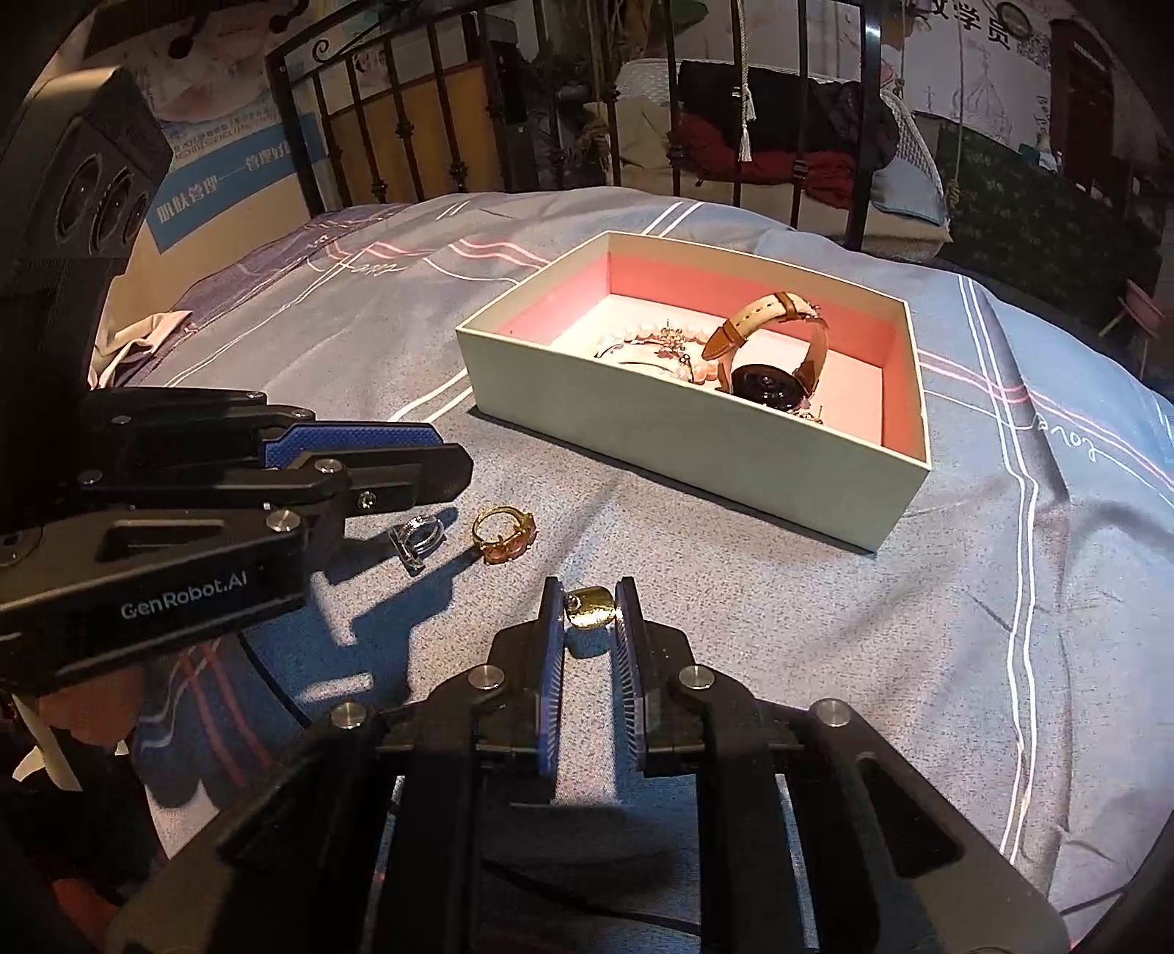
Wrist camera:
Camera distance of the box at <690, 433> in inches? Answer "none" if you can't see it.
about 6.3 inches
